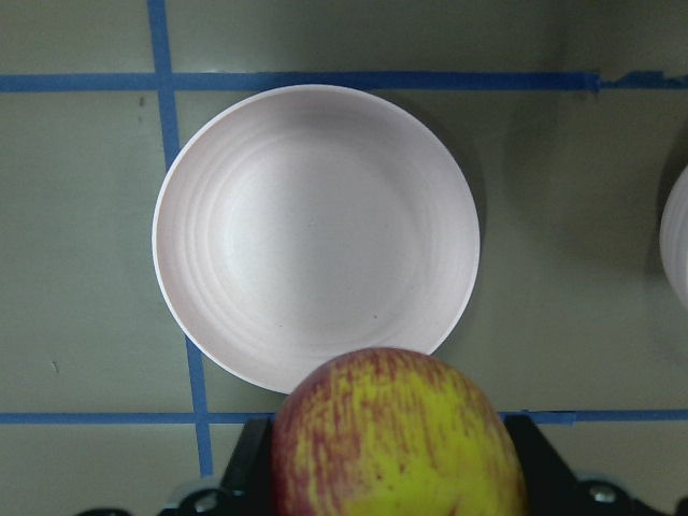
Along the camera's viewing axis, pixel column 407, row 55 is 11.5 in out.
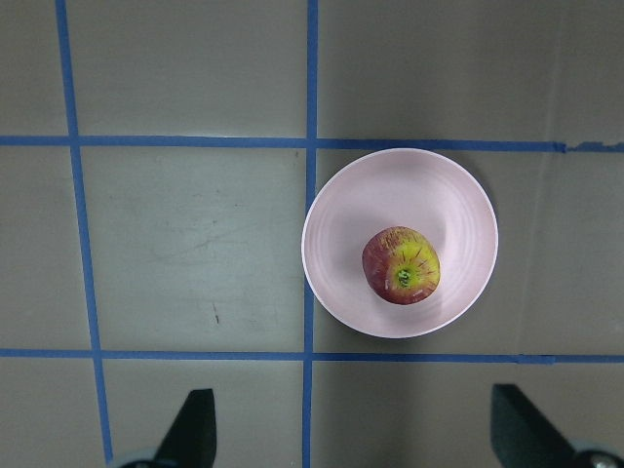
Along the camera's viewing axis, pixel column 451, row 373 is 20.5 in out.
